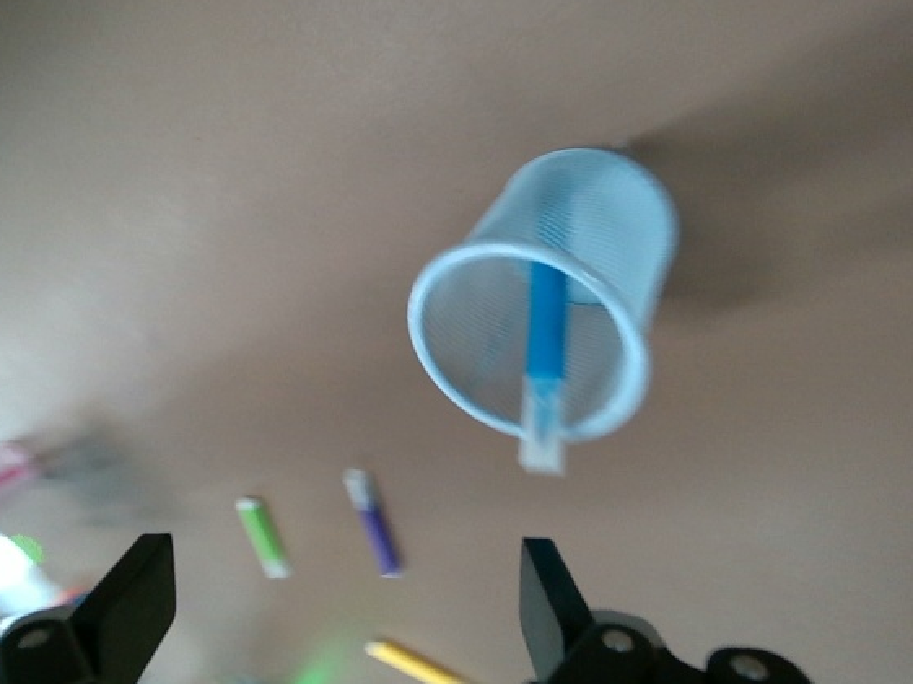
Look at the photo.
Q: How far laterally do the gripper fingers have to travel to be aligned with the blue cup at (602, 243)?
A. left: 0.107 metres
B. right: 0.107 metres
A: B.
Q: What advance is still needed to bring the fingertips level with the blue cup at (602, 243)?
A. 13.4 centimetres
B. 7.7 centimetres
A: A.
